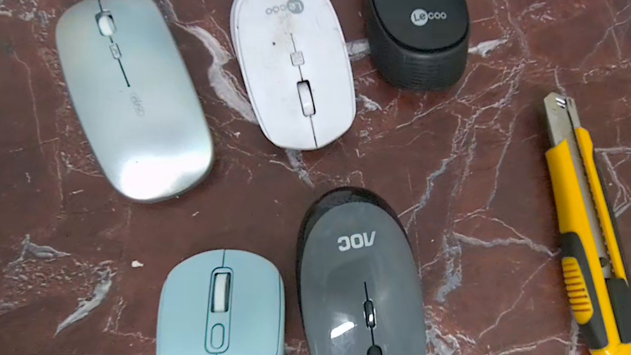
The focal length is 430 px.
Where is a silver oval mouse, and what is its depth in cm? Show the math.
Location: (123, 69)
Edge pixels: (79, 118), (188, 74)
Size in the image = sqrt((188 - 79)**2 + (118 - 74)**2) = 118 px
Actual size ~ 5.6 cm
Distance = focal length * actual size / size in the image = 430 * 5.6 / 118 = 20.4 cm
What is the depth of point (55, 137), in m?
0.229
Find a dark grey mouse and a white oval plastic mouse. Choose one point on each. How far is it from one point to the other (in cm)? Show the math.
Dark grey mouse: at (357, 273), depth ~ 20.6 cm
White oval plastic mouse: at (289, 44), depth ~ 22.6 cm
Offset across the image ~ 11.5 cm
Depth offset = 22.6 - 20.6 = 2.0 cm
Straight-line distance = sqrt(offset across the image**2 + depth offset**2) = sqrt(11.5**2 + 2.0**2) = 11.7 cm
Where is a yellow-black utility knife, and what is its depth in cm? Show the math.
Location: (595, 273)
Edge pixels: (560, 245), (615, 230)
Size in the image = sqrt((615 - 560)**2 + (245 - 230)**2) = 57 px
Actual size ~ 3.2 cm
Distance = focal length * actual size / size in the image = 430 * 3.2 / 57 = 24.1 cm
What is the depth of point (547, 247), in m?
0.260
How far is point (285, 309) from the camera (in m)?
0.232
